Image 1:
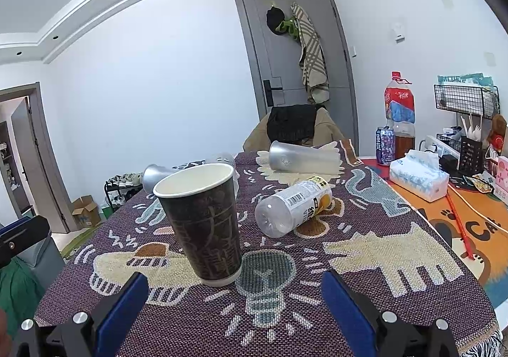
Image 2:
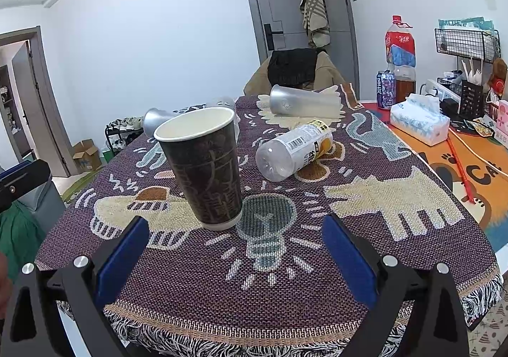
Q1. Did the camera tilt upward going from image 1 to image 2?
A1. no

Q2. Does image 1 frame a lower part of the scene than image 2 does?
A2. no

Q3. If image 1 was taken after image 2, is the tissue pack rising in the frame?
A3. no

